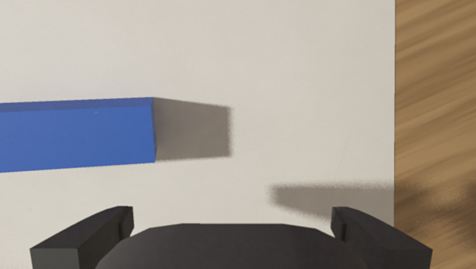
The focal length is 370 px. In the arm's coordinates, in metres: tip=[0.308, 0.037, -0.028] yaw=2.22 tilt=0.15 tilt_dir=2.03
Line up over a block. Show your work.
Block: at (77, 134)
Spot straight below the gripper: (219, 173)
Offset right in the picture ≈ -0.068 m
Offset up in the picture ≈ 0.033 m
Picture right, in the arm's axes = (cos(yaw), sin(yaw)) = (cos(2.22), sin(2.22)) = (-0.605, 0.797)
Picture up, in the arm's axes = (-sin(yaw), cos(yaw)) = (-0.797, -0.605)
Move = offset right · picture right + offset up · picture up = -0.068 · (-0.605, 0.797) + 0.033 · (-0.797, -0.605) = (0.015, -0.074) m
Goal = tip + move = (0.308, 0.037) + (0.015, -0.074) = (0.323, -0.037) m
Distance to move = √(0.015² + (-0.074)²) = 0.076 m
Lined up to begin with (within 0.02 m)? 0.076 ≥ 0.02, so no
